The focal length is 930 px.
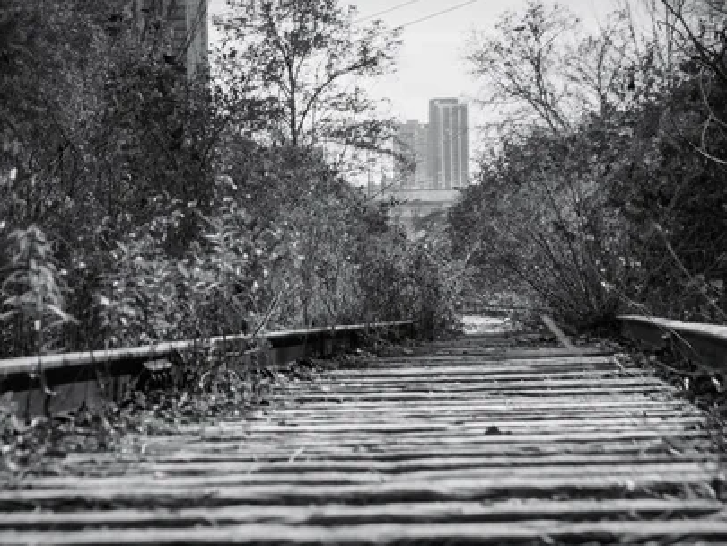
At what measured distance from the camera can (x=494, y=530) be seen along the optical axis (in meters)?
2.56

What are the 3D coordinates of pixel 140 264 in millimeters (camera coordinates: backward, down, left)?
(-5839, -50, 1386)

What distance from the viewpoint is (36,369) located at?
13.4ft

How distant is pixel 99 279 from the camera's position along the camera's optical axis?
19.2ft

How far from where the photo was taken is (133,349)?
5137mm

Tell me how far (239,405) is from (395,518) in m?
2.92

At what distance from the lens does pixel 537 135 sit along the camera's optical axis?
21492 millimetres

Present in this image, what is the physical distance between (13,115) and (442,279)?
9.90m

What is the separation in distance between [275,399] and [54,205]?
2445 mm

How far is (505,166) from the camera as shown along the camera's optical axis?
76.4 ft

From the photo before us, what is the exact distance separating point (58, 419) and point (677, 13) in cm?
517

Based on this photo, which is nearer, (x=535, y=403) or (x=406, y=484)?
(x=406, y=484)

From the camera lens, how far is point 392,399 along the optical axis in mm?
5820

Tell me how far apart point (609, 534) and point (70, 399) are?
110 inches

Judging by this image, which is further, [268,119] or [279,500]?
[268,119]

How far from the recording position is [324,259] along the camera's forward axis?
483 inches

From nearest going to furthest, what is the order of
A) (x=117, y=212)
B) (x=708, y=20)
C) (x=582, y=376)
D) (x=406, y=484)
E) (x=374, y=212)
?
(x=406, y=484), (x=582, y=376), (x=117, y=212), (x=708, y=20), (x=374, y=212)

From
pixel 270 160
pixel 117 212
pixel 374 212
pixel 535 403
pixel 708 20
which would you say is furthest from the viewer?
pixel 374 212

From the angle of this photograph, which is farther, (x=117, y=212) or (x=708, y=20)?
(x=708, y=20)

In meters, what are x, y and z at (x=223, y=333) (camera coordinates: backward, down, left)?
(-6.25, 0.40, 0.94)

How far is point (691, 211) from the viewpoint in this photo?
1017cm

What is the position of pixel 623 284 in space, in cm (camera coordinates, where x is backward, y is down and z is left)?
(-1295, 16, -363)

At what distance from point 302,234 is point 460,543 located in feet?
29.5
